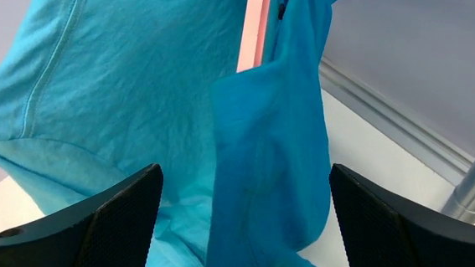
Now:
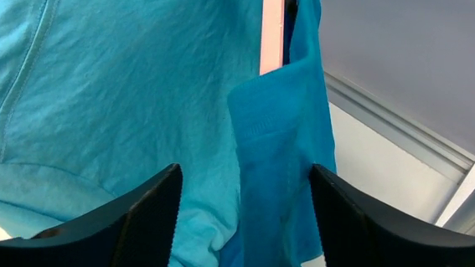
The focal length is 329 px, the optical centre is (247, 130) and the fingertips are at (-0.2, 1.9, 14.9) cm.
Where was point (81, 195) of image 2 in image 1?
[97, 172]
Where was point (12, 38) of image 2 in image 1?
[46, 31]
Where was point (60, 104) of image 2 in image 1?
[83, 89]
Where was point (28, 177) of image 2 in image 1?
[52, 151]
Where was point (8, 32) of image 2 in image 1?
[42, 25]
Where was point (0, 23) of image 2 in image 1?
[36, 18]
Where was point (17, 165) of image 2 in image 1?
[44, 140]
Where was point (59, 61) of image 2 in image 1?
[84, 52]
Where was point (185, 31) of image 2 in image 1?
[199, 29]
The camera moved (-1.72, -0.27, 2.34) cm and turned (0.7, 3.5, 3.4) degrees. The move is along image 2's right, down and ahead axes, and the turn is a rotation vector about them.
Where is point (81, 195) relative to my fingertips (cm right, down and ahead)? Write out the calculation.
Match in image 1: (97, 172)
Lens distortion: small
Corrected for the turn = (97, 172) rotated by (-0.7, -3.5, -3.4) degrees = (75, 187)
Shift in y = 187 - 195 = -8 px, too small to triangulate
Estimated depth ~ 25.8 cm
Right of the camera = (x - centre x) * depth / focal length = (81 - 247) * 25.8 / 329 = -13.0 cm
Down from the camera = (y - centre y) * depth / focal length = (195 - 130) * 25.8 / 329 = 5.1 cm
Offset = (right, down, depth) - fingertips = (-13.0, 5.1, 25.8) - (-0.2, 1.9, 14.9) = (-12.8, 3.2, 10.9) cm
Is that point where the fingertips would close? no
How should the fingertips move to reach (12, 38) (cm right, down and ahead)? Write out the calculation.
Match in image 1: (46, 31)
Lens distortion: small
Corrected for the turn = (46, 31) rotated by (-0.7, -3.5, -3.4) degrees = (12, 45)
Shift in y = 45 - 38 = 7 px, too small to triangulate
Estimated depth ~ 18.9 cm
Right of the camera ~ -13.6 cm
Down from the camera ~ -5.4 cm
Offset = (right, down, depth) - fingertips = (-13.6, -5.4, 18.9) - (-0.2, 1.9, 14.9) = (-13.4, -7.3, 4.0) cm
Is that point where the fingertips would close? no
